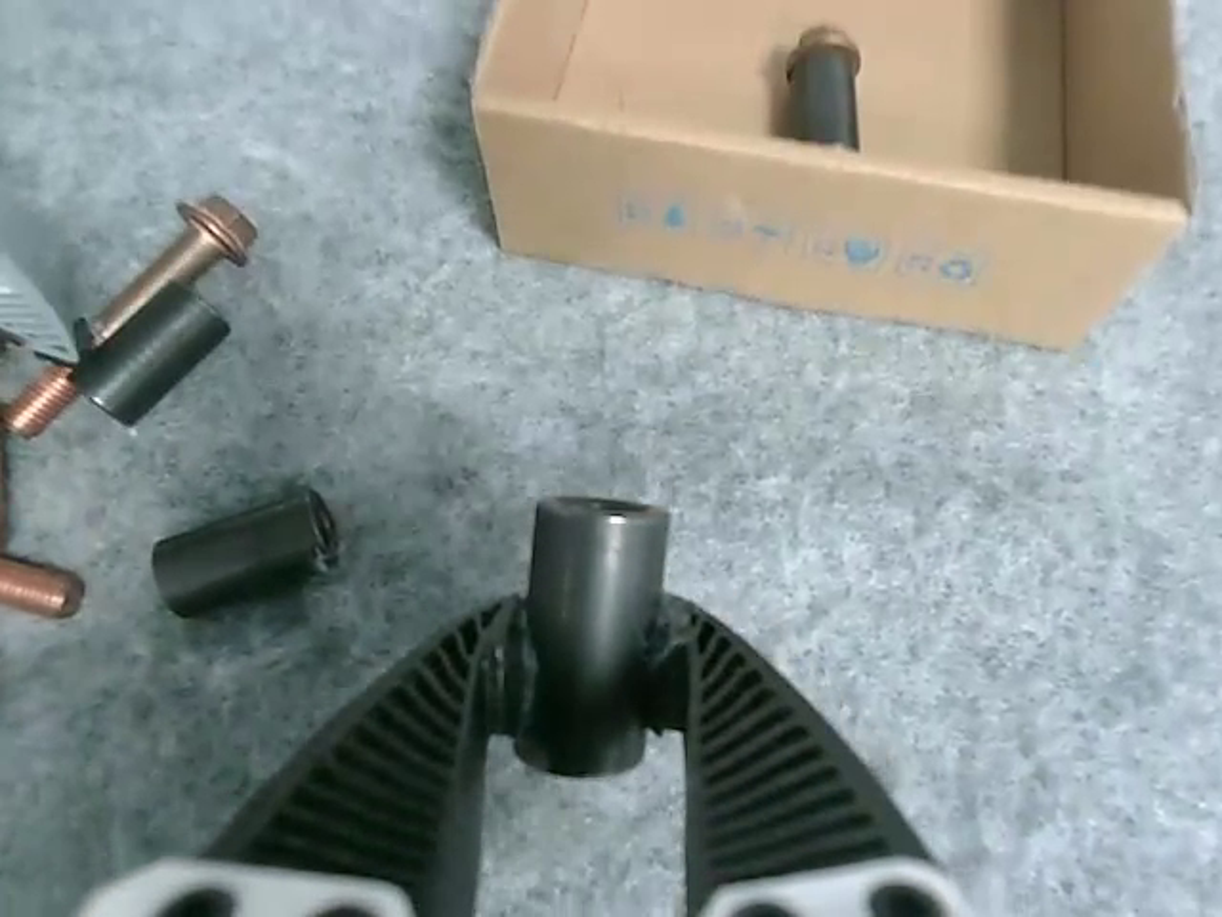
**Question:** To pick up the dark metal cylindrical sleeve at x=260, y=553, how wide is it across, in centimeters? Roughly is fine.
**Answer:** 2 centimetres

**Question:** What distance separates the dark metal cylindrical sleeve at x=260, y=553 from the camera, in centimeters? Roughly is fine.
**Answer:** 18 centimetres

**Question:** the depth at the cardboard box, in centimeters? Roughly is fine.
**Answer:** 17 centimetres

